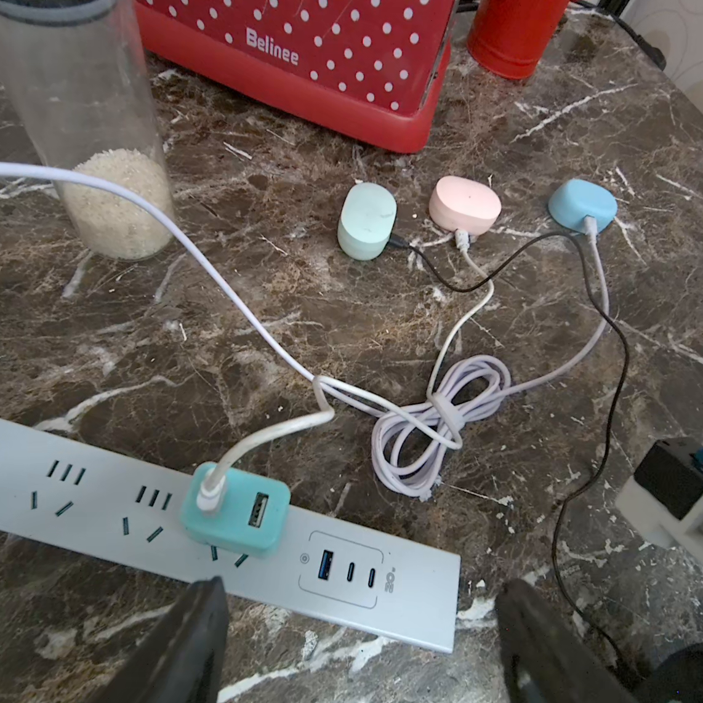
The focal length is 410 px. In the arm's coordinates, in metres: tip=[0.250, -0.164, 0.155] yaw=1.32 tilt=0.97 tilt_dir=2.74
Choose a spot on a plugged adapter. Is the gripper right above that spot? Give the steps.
Plugged adapter: at (234, 515)
Spot straight below the gripper: (303, 602)
Offset right in the picture ≈ -0.033 m
Offset up in the picture ≈ 0.029 m
Picture right, in the arm's axes = (cos(yaw), sin(yaw)) = (cos(1.32), sin(1.32)) = (0.248, 0.969)
Picture up, in the arm's axes = (-sin(yaw), cos(yaw)) = (-0.969, 0.248)
Move = offset right × picture right + offset up × picture up = -0.033 × (0.248, 0.969) + 0.029 × (-0.969, 0.248) = (-0.036, -0.025) m
Target = tip + move = (0.250, -0.164) + (-0.036, -0.025) = (0.214, -0.189) m
Length of the move = √((-0.036)² + (-0.025)²) = 0.044 m
Lined up (within 0.02 m)? 0.044 ≥ 0.02, so no
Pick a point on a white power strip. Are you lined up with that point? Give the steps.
White power strip: at (416, 601)
Spot straight below the gripper: (303, 602)
Offset right in the picture ≈ 0.057 m
Offset up in the picture ≈ 0.001 m
Picture right, in the arm's axes = (cos(yaw), sin(yaw)) = (cos(1.32), sin(1.32)) = (0.248, 0.969)
Picture up, in the arm's axes = (-sin(yaw), cos(yaw)) = (-0.969, 0.248)
Move = offset right × picture right + offset up × picture up = 0.057 × (0.248, 0.969) + 0.001 × (-0.969, 0.248) = (0.013, 0.055) m
Target = tip + move = (0.250, -0.164) + (0.013, 0.055) = (0.263, -0.109) m
Length of the move = √(0.013² + 0.055²) = 0.057 m
Lined up (within 0.02 m)? 0.057 ≥ 0.02, so no
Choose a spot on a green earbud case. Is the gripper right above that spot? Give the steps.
Green earbud case: at (367, 220)
Spot straight below the gripper: (303, 602)
Offset right in the picture ≈ 0.033 m
Offset up in the picture ≈ 0.238 m
Picture right, in the arm's axes = (cos(yaw), sin(yaw)) = (cos(1.32), sin(1.32)) = (0.248, 0.969)
Picture up, in the arm's axes = (-sin(yaw), cos(yaw)) = (-0.969, 0.248)
Move = offset right × picture right + offset up × picture up = 0.033 × (0.248, 0.969) + 0.238 × (-0.969, 0.248) = (-0.222, 0.091) m
Target = tip + move = (0.250, -0.164) + (-0.222, 0.091) = (0.028, -0.073) m
Length of the move = √((-0.222)² + 0.091²) = 0.240 m
Lined up (within 0.02 m)? 0.240 ≥ 0.02, so no
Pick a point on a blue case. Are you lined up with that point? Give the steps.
Blue case: at (582, 201)
Spot straight below the gripper: (303, 602)
Offset right in the picture ≈ 0.238 m
Offset up in the picture ≈ 0.306 m
Picture right, in the arm's axes = (cos(yaw), sin(yaw)) = (cos(1.32), sin(1.32)) = (0.248, 0.969)
Picture up, in the arm's axes = (-sin(yaw), cos(yaw)) = (-0.969, 0.248)
Move = offset right × picture right + offset up × picture up = 0.238 × (0.248, 0.969) + 0.306 × (-0.969, 0.248) = (-0.237, 0.307) m
Target = tip + move = (0.250, -0.164) + (-0.237, 0.307) = (0.013, 0.143) m
Length of the move = √((-0.237)² + 0.307²) = 0.388 m
Lined up (within 0.02 m)? 0.388 ≥ 0.02, so no
